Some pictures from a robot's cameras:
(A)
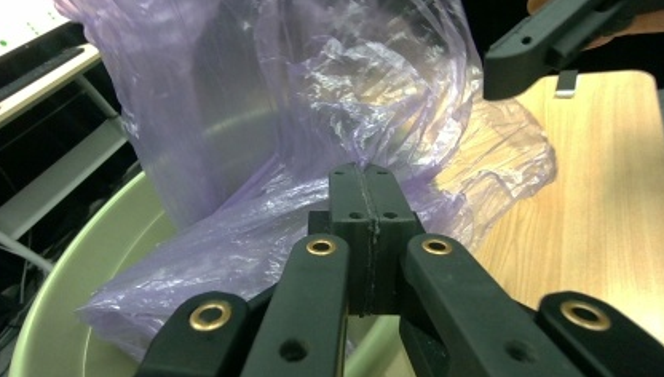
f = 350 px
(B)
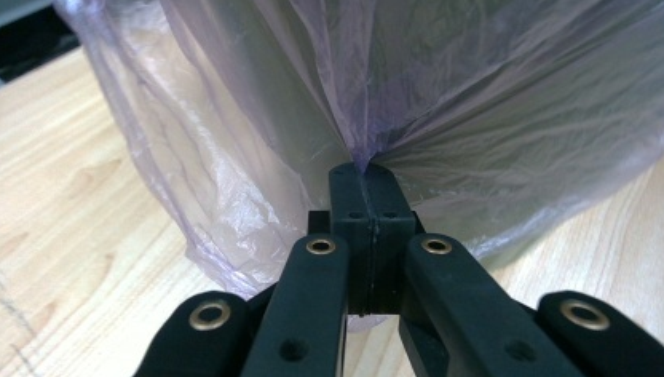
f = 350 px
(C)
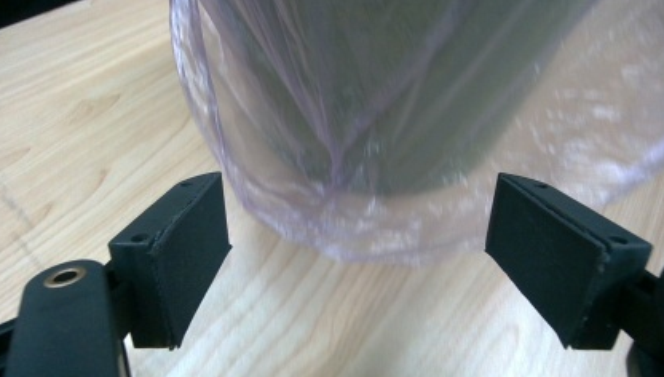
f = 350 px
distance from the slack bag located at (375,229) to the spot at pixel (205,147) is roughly 0.121 metres
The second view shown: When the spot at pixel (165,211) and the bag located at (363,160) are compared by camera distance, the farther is the spot at pixel (165,211).
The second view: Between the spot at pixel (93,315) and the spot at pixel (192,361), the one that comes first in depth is the spot at pixel (192,361).
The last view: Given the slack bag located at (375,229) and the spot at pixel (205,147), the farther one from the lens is the spot at pixel (205,147).
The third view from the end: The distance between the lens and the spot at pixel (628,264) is 0.283 metres.
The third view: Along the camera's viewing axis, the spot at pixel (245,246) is 0.175 metres out.
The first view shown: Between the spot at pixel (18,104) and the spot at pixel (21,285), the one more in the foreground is the spot at pixel (18,104).
